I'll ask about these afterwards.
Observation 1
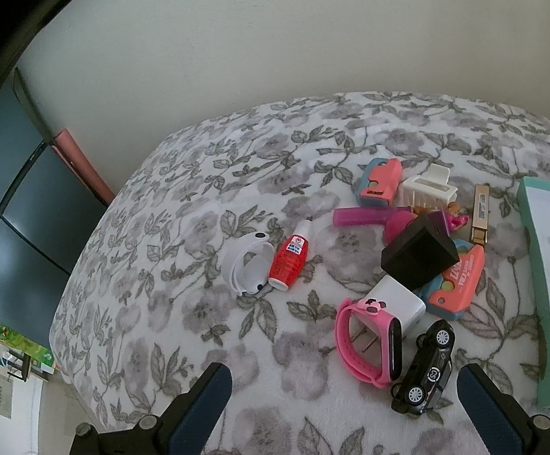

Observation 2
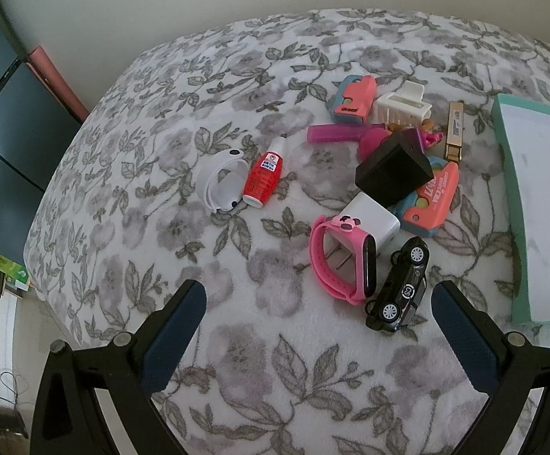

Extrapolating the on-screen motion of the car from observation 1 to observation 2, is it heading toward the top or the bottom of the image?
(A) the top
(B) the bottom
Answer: A
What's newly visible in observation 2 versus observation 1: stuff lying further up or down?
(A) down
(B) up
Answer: A
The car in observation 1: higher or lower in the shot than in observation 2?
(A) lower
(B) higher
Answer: A
